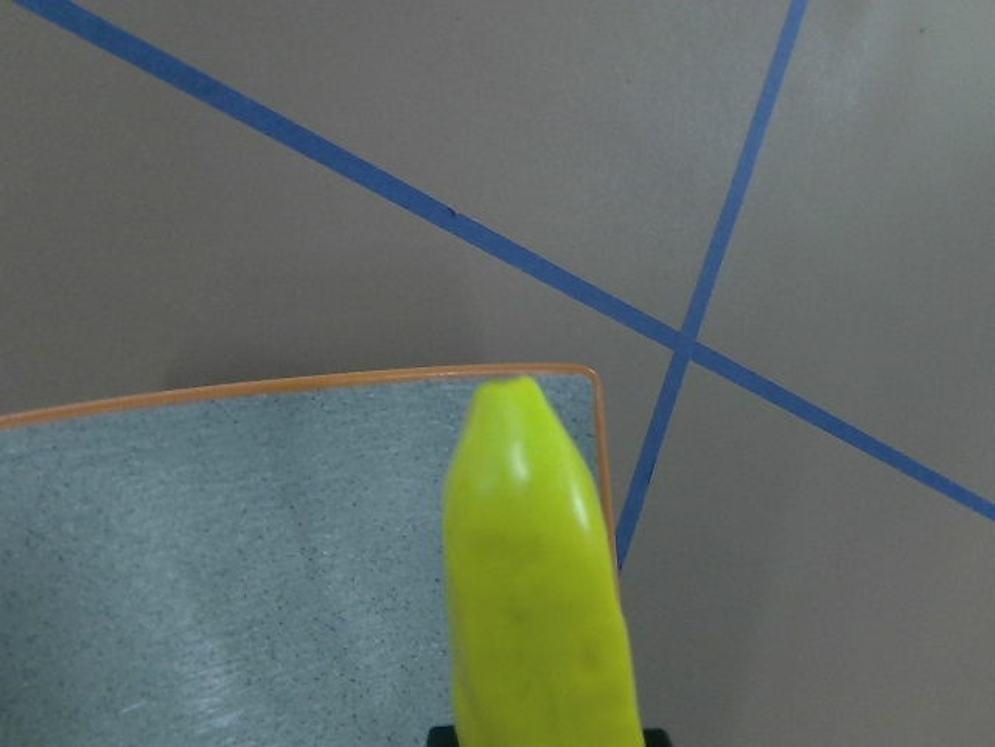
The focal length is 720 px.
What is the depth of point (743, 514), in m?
0.38
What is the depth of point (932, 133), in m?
0.44
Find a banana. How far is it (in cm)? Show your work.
Location: (544, 677)
Edges: (447, 577), (612, 558)
Apparent size = √((612 - 447)² + (577 - 558)²) = 166 px
Real size ≈ 3.5 cm
Distance from the camera = focal length · real size / apparent size = 720 · 3.5 / 166 = 15.2 cm
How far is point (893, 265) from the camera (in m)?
0.42
